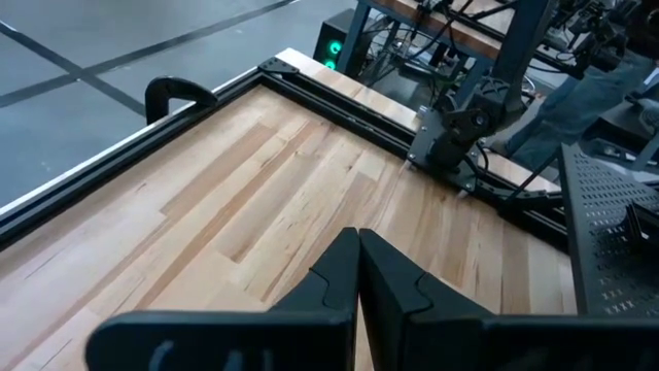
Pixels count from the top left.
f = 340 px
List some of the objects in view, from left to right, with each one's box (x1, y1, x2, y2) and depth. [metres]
1. black box with green light: [313, 9, 389, 78]; 1.920 m
2. black perforated metal panel: [559, 145, 659, 316]; 0.299 m

